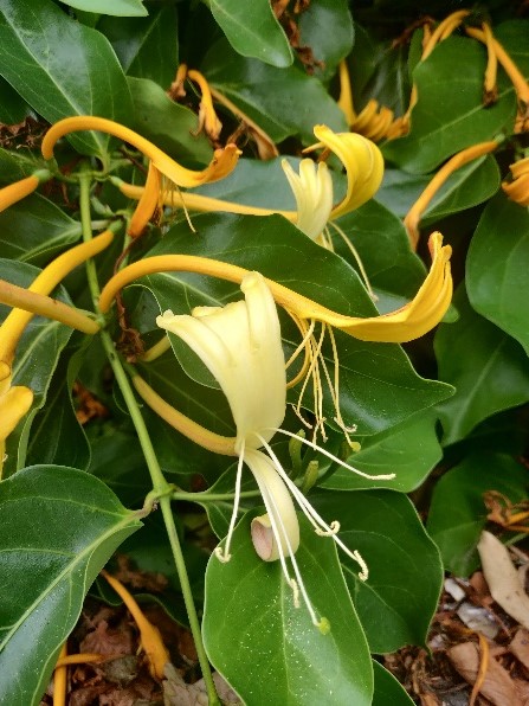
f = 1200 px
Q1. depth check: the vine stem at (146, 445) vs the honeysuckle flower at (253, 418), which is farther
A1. the vine stem

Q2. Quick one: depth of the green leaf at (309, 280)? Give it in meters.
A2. 0.211 metres

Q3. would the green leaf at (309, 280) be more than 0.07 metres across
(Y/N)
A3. N

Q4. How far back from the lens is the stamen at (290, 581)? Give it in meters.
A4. 0.202 metres

